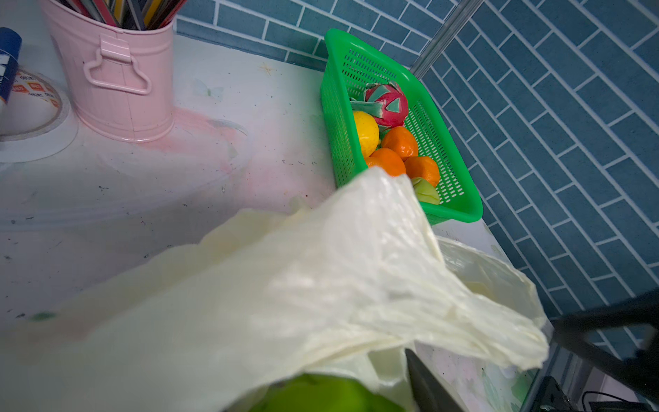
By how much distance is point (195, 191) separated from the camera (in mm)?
275

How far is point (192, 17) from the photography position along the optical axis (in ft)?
1.366

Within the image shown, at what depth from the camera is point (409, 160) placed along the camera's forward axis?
0.462m

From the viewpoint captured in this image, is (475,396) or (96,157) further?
(475,396)

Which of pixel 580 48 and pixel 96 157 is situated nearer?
pixel 96 157

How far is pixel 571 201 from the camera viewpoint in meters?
0.547

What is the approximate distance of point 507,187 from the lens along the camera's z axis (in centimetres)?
63.5

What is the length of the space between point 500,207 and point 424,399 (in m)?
0.733

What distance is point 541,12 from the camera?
22.17 inches

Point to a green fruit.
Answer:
(322, 395)

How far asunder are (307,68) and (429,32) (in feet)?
1.252

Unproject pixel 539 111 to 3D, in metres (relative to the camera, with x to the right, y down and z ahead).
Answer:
(0.479, -0.200, 0.575)

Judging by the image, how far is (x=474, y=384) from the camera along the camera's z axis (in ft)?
1.115

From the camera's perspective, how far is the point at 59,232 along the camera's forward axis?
195 mm

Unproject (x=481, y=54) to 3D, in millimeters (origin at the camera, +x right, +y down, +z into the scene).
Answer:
(389, -361, 653)

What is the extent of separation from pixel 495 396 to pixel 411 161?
37.9cm

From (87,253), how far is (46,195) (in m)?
0.065

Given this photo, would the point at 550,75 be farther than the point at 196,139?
Yes
